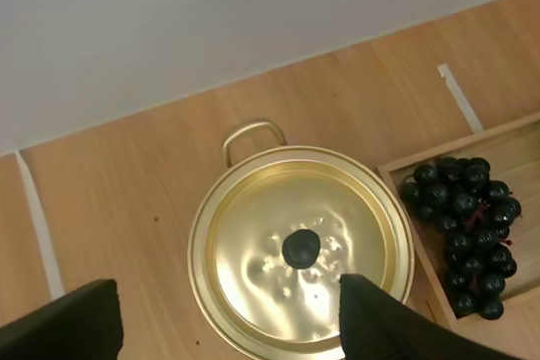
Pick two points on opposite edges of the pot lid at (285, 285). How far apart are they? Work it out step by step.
Physical size ~ 17.1 cm
Endpoints: (249, 357), (351, 158)
Size in pixels = sqrt((351 - 249)**2 + (357 - 158)**2) = 224 px
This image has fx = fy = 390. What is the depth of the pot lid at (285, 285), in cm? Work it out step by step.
Distance = focal length * physical size / size in pixels = 390 * 17.1 / 224 = 29.8 cm
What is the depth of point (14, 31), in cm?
26.1
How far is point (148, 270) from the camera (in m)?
0.36
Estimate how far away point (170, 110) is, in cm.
40.4
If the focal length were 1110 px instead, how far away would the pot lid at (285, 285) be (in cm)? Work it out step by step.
Distance = focal length * physical size / size in pixels = 1110 * 17.1 / 224 = 84.7 cm
